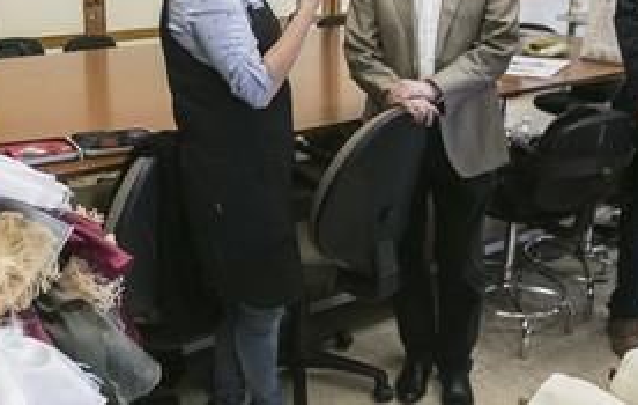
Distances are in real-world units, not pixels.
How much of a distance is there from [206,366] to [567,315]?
4.38ft

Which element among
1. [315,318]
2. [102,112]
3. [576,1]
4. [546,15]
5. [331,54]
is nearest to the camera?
[102,112]

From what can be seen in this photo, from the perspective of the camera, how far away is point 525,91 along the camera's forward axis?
288cm

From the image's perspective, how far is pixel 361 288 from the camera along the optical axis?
87.9 inches

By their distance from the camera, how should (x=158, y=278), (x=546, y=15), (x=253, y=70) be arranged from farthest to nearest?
(x=546, y=15)
(x=158, y=278)
(x=253, y=70)

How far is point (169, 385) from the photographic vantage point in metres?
2.51

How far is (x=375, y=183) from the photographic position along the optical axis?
2.04 meters

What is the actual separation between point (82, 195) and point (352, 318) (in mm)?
1226

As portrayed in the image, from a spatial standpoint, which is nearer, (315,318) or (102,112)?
(102,112)

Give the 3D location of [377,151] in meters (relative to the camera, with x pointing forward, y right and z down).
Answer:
(1.99, 0.14, -0.13)

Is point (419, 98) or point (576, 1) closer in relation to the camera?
point (419, 98)

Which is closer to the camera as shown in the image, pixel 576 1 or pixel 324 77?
pixel 324 77

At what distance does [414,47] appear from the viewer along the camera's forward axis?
2.21 meters

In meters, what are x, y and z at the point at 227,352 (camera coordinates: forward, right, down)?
(2.16, -0.25, 0.40)

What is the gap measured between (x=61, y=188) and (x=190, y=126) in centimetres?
75

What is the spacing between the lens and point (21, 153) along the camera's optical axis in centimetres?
199

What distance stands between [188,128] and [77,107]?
2.81 ft

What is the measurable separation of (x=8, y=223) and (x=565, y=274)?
9.50 ft

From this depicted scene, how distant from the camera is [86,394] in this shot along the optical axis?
0.90m

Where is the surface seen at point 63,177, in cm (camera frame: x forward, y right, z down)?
(197, -63, -6)

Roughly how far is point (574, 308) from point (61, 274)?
8.36ft

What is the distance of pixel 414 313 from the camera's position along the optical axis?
250 centimetres

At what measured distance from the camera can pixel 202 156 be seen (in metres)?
1.81
